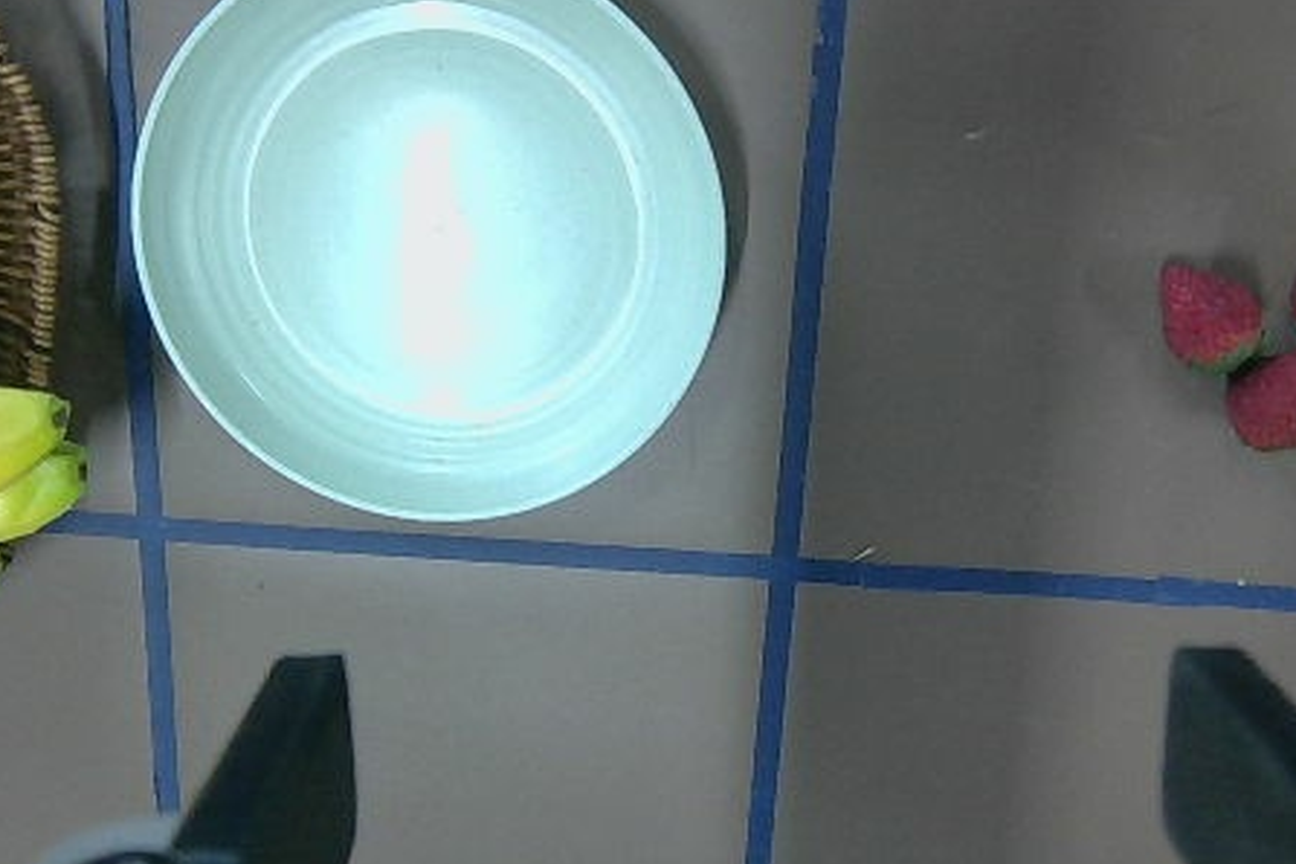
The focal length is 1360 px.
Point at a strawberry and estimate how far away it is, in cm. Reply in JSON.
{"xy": [1210, 331], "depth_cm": 44.5}
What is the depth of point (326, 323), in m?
0.477
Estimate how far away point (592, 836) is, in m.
0.545
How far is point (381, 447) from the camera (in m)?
0.484
